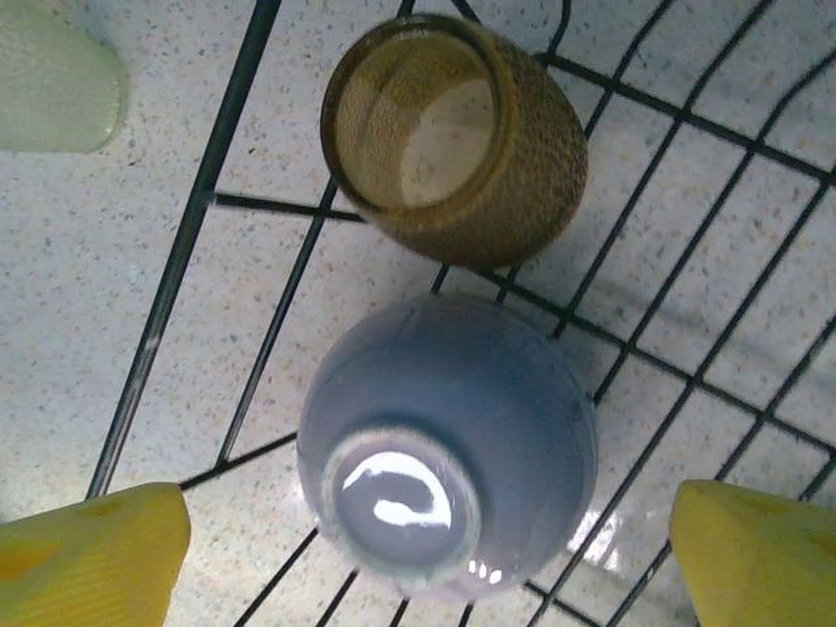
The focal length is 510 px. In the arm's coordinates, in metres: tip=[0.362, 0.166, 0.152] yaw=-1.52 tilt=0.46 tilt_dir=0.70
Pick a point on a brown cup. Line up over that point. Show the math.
Brown cup: pixel (457, 137)
Spot straight below the gripper: (480, 424)
Error right in the image: about -0.025 m
Error up in the image: about 0.099 m
Image right, in the arm's axes = (cos(yaw), sin(yaw)) = (cos(-1.52), sin(-1.52)) = (0.051, -0.999)
Image up, in the arm's axes = (-sin(yaw), cos(yaw)) = (0.999, 0.051)
Move = error right * image right + error up * image up = -0.025 * (0.051, -0.999) + 0.099 * (0.999, 0.051) = (0.098, 0.030) m
Target = tip + move = (0.362, 0.166) + (0.098, 0.030) = (0.460, 0.196) m
Length of the move = sqrt(0.098^2 + 0.030^2) = 0.102 m
Lined up before moving (within 0.02 m)? 0.102 >= 0.02, so no
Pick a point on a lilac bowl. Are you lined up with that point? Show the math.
Lilac bowl: pixel (444, 446)
Spot straight below the gripper: (480, 424)
Error right in the image: about -0.009 m
Error up in the image: about -0.006 m
Image right, in the arm's axes = (cos(yaw), sin(yaw)) = (cos(-1.52), sin(-1.52)) = (0.051, -0.999)
Image up, in the arm's axes = (-sin(yaw), cos(yaw)) = (0.999, 0.051)
Move = error right * image right + error up * image up = -0.009 * (0.051, -0.999) + (-0.006) * (0.999, 0.051) = (-0.006, 0.009) m
Target = tip + move = (0.362, 0.166) + (-0.006, 0.009) = (0.356, 0.175) m
Length of the move = sqrt((-0.006)^2 + 0.009^2) = 0.011 m
Lined up (within 0.02 m)? 0.011 < 0.02, so yes
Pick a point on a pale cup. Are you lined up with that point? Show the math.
Pale cup: pixel (52, 79)
Spot straight below the gripper: (480, 424)
Error right in the image: about -0.204 m
Error up in the image: about 0.132 m
Image right, in the arm's axes = (cos(yaw), sin(yaw)) = (cos(-1.52), sin(-1.52)) = (0.051, -0.999)
Image up, in the arm's axes = (-sin(yaw), cos(yaw)) = (0.999, 0.051)
Move = error right * image right + error up * image up = -0.204 * (0.051, -0.999) + 0.132 * (0.999, 0.051) = (0.121, 0.211) m
Target = tip + move = (0.362, 0.166) + (0.121, 0.211) = (0.483, 0.377) m
Length of the move = sqrt(0.121^2 + 0.211^2) = 0.243 m
Lined up (within 0.02 m)? 0.243 >= 0.02, so no
